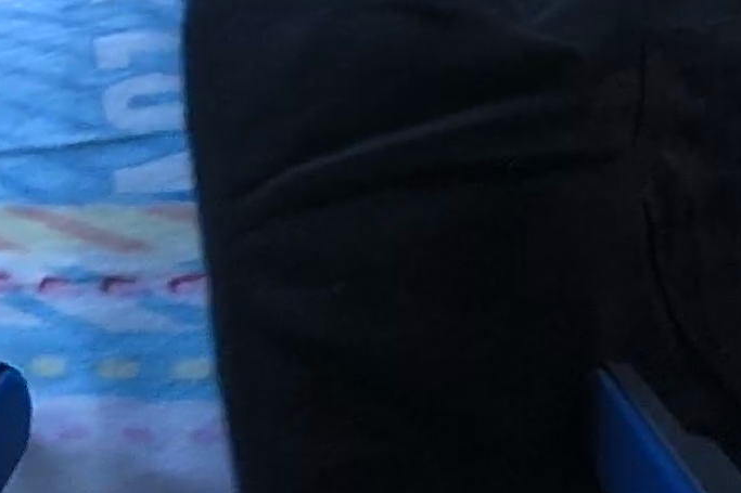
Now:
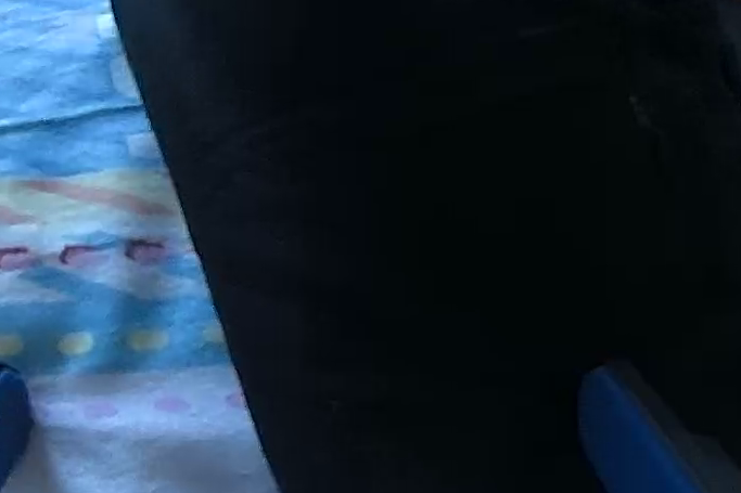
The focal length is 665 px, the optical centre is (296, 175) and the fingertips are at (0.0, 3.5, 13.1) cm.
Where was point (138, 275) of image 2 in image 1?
[111, 309]
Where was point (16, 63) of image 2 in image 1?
[16, 85]
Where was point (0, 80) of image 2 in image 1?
out of view
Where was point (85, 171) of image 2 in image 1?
[70, 203]
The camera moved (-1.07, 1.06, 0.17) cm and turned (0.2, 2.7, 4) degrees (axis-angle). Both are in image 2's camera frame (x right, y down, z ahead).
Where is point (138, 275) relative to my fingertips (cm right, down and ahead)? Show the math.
In image 1: (111, 309)
Lens distortion: small
With the camera's turn undone = (111, 309) rotated by (-0.2, -2.7, -4) degrees = (87, 327)
Shift in y = 327 - 275 = 52 px
Pixels from centre = 327 - 175 = 152 px
Depth = (focal length × move down - pixels from centre × move ahead) / shift = (665 × 1.06 - 152 × 0.17) / 52 = (704.9 - 25.84) / 52 = 679.06 / 52 = 13.1 cm
Right of the camera = (x - centre x) × depth / focal length = (138 - 296) × 13.1 / 665 = -3.1 cm
Down from the camera = (y - centre y) × depth / focal length = (275 - 175) × 13.1 / 665 = 2.0 cm
From the fingertips = (right, down, depth) - fingertips = (-3.1, 2.0, 13.1) - (0.0, 3.5, 13.1) = (-3.1, -1.5, 0.0) cm
Between the fingers? maybe
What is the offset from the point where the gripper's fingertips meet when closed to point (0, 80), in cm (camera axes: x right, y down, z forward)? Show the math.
In image 1: out of view, so can't triangulate
Estimated depth ≈ 14.8 cm
Right of the camera ≈ -7.1 cm
Down from the camera ≈ -2.3 cm
From the fingertips = (right, down, depth) - fingertips = (-7.1, -2.3, 14.8) - (0.0, 3.5, 13.1) = (-7.1, -5.8, 1.7) cm
Between the fingers? no
